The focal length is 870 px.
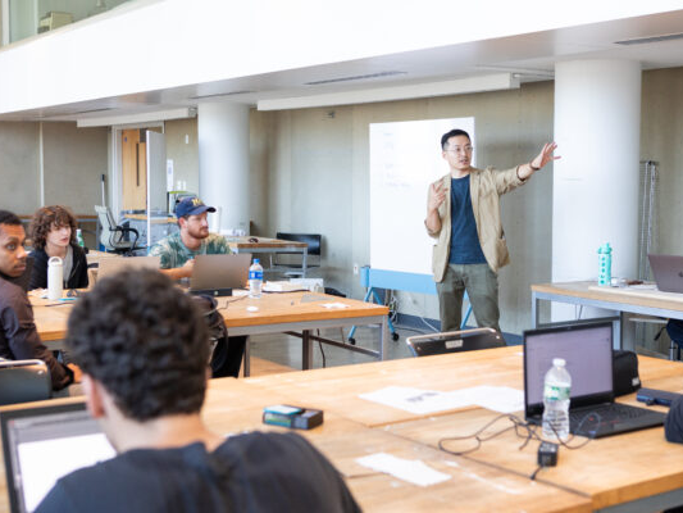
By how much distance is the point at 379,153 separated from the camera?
7.88 metres

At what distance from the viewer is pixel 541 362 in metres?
2.50

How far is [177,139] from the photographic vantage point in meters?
13.1

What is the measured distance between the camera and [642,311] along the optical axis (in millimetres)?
4876

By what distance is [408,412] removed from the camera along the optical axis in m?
2.60

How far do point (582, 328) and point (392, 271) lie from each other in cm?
518

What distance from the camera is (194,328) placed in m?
1.17

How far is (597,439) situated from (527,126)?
18.0 feet

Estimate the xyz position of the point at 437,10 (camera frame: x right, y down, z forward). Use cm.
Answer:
(58, -147, 520)

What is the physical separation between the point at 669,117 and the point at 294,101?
13.9 feet

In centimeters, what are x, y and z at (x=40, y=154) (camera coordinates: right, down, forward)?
(-531, -180, 1535)

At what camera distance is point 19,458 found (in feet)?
5.02

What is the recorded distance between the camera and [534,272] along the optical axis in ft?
24.8

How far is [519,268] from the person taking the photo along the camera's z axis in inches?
303

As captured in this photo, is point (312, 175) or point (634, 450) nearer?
point (634, 450)

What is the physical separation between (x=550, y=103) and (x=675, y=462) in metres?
5.52

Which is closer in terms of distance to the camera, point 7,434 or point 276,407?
point 7,434

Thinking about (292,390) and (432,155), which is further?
(432,155)

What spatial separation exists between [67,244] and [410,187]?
3245mm

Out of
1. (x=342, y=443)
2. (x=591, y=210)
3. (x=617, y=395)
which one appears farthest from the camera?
(x=591, y=210)

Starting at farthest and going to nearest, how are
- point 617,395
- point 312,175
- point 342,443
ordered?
point 312,175, point 617,395, point 342,443

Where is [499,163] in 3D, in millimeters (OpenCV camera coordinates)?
(1428, -842, 7862)

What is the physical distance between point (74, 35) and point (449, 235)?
588 cm
